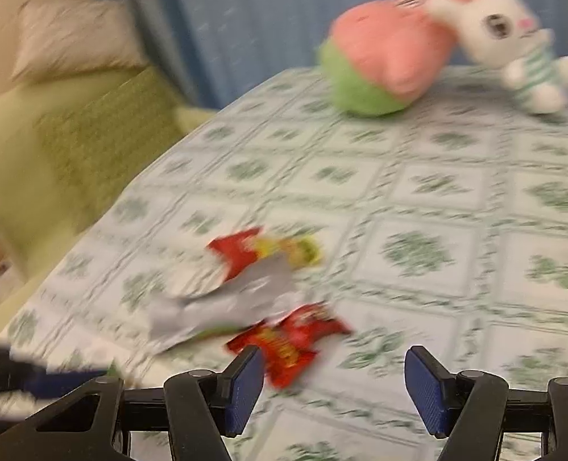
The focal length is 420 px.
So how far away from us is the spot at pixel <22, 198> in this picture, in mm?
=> That's 1071 mm.
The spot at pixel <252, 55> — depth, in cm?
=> It's about 111.5 cm away.
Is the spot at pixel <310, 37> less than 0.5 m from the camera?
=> No.
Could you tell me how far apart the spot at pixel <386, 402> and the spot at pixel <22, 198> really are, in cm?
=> Close to 120.5 cm.
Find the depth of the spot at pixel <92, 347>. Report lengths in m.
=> About 0.291 m from the camera.
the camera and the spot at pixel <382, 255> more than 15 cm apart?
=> Yes.
